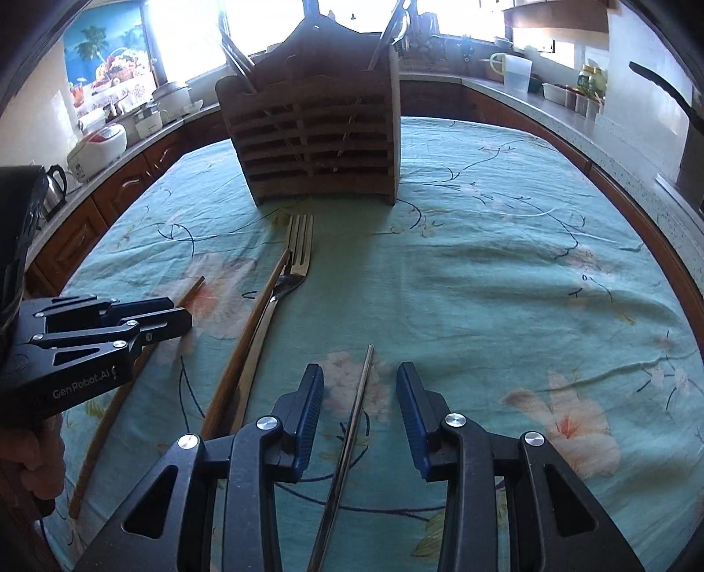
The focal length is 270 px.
> Tell me how much more distant the point at (222, 135) is than the point at (275, 258). Use a full sentence.
Depth-wise, the point at (222, 135) exceeds the point at (275, 258) by 0.903 metres.
> Depth ordering question: the point at (246, 199) in front of the point at (359, 252) relative to the camera? True or false?
false
> Give me the range from the camera to the point at (301, 401). Use a full sentence.
The range from the camera to the point at (301, 401) is 0.086 metres.
